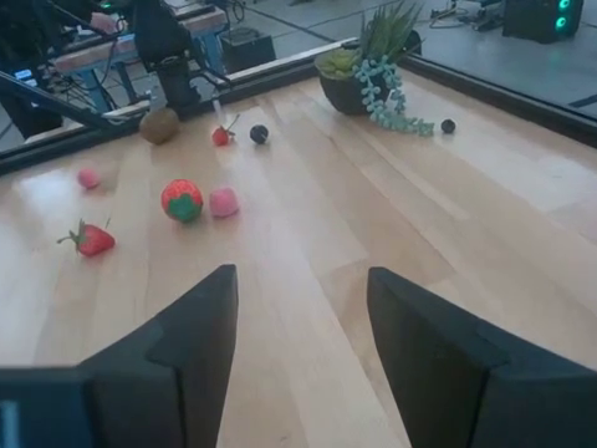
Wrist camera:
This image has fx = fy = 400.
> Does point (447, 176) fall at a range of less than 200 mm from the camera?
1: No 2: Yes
1
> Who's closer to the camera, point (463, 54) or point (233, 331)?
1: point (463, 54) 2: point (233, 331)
2
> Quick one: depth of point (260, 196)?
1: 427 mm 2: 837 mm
1
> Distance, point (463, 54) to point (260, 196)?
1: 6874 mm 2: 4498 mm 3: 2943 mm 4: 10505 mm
3
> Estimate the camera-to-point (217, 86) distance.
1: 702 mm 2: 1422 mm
1
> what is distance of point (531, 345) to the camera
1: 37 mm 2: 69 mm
2
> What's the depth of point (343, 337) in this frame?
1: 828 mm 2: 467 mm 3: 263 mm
3
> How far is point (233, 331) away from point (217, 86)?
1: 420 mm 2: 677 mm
2
